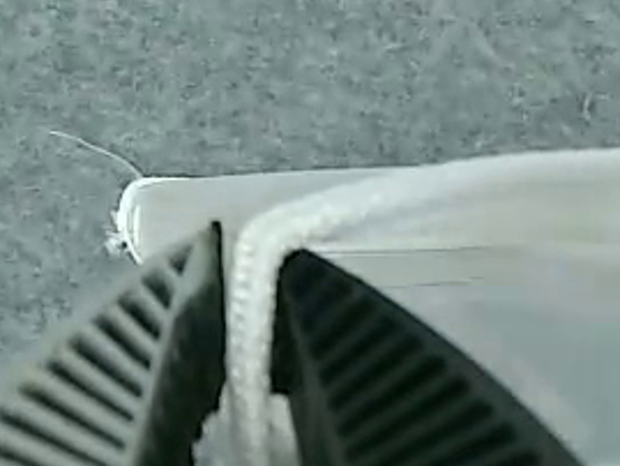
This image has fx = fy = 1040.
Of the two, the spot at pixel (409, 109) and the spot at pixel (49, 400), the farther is the spot at pixel (409, 109).
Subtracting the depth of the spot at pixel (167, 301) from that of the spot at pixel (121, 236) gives 20.1 centimetres.
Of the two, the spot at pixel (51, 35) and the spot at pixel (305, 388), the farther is the spot at pixel (51, 35).
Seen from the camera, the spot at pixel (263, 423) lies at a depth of 12.4 centimetres.
